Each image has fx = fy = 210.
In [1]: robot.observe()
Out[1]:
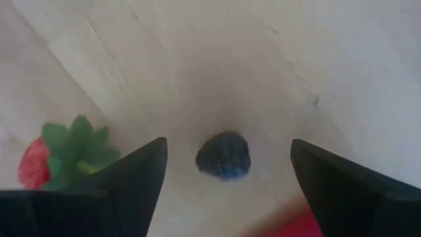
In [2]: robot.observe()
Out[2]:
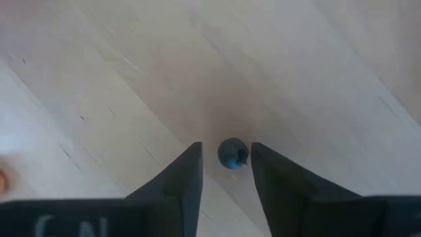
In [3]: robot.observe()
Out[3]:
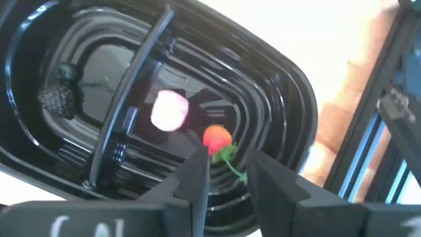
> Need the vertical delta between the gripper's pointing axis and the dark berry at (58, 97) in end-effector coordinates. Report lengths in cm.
Up by 1.4 cm.
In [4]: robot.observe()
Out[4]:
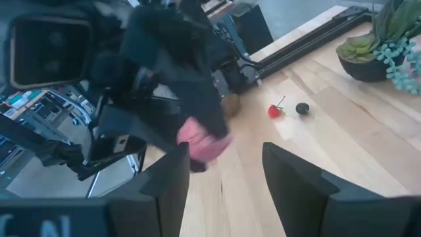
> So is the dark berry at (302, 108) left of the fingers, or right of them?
Right.
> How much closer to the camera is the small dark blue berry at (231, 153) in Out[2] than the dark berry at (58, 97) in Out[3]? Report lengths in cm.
5.3 cm.
